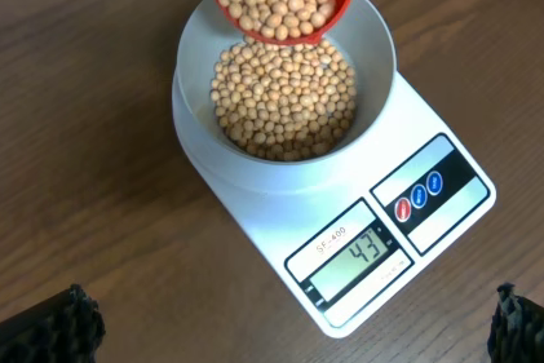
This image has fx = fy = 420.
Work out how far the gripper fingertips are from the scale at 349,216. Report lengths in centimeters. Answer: 18.1
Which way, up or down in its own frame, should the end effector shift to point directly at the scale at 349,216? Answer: down
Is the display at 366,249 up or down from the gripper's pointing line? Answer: down
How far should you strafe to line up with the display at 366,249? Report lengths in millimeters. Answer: 44 right
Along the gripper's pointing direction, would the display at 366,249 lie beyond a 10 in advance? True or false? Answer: False
